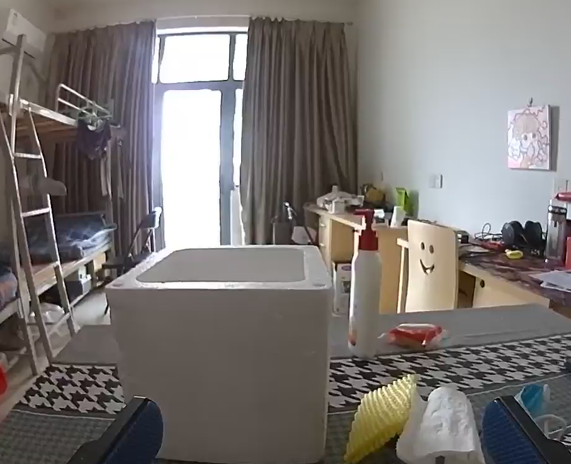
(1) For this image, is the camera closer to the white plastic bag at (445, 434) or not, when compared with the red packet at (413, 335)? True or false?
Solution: True
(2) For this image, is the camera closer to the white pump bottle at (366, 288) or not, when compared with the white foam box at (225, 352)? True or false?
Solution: False
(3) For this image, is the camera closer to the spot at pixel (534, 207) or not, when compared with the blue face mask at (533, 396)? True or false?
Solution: False
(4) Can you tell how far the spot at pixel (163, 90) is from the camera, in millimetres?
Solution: Approximately 3800 millimetres.
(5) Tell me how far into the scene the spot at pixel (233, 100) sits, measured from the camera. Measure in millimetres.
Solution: It's roughly 3925 millimetres from the lens.
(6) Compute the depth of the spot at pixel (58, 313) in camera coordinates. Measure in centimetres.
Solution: Somewhere near 199.1 centimetres.
